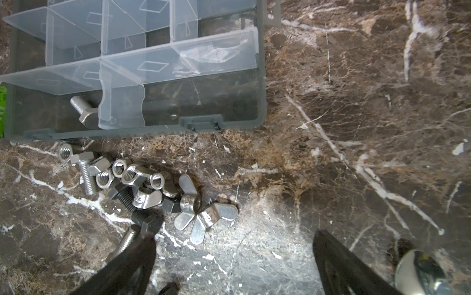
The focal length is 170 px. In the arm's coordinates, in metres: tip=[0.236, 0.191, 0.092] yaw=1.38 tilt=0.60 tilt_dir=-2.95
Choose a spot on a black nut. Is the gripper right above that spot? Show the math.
Black nut: at (170, 203)
Going straight down, the gripper lands at: (252, 203)
Error right in the image ≈ -0.083 m
Error up in the image ≈ 0.001 m
Image right, in the arm's axes = (cos(yaw), sin(yaw)) = (cos(1.38), sin(1.38)) = (0.190, 0.982)
Image up, in the arm's axes = (-sin(yaw), cos(yaw)) = (-0.982, 0.190)
Move = error right × image right + error up × image up = -0.083 × (0.190, 0.982) + 0.001 × (-0.982, 0.190) = (-0.017, -0.081) m
Target = tip + move = (0.236, 0.191) + (-0.017, -0.081) = (0.219, 0.110) m
Length of the move = √((-0.017)² + (-0.081)²) = 0.083 m
Lined up (within 0.02 m)? 0.083 ≥ 0.02, so no
